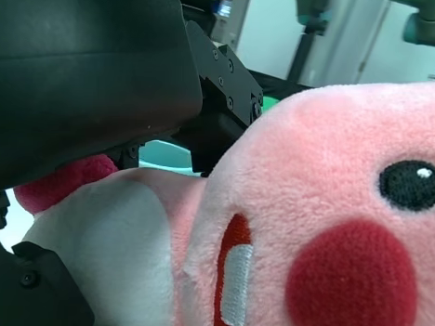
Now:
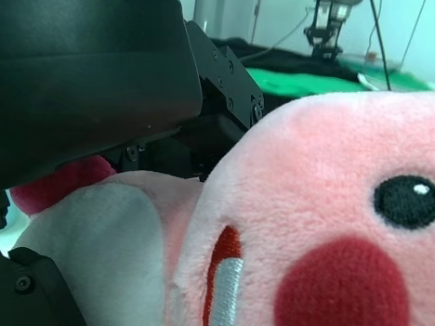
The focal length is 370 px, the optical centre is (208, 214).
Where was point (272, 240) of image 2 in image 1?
moved
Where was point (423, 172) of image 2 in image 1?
moved
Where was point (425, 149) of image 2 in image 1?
moved
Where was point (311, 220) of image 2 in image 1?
moved
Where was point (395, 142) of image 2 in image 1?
moved
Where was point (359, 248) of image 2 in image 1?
moved
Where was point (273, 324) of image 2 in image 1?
moved
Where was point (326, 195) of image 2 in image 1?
moved
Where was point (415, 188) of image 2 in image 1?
moved
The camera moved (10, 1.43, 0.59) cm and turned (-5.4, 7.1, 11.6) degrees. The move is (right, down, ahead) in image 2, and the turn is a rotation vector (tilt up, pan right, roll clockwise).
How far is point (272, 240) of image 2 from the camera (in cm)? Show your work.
In image 1: it moved, so can't triangulate
Depth ≈ 6.7 cm
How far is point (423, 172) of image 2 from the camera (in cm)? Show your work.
In image 1: it moved, so can't triangulate
Depth ≈ 6.1 cm
